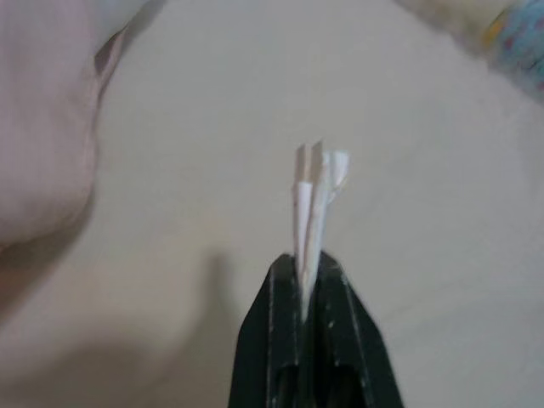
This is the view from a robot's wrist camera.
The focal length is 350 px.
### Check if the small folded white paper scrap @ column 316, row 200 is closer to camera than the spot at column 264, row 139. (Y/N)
Y

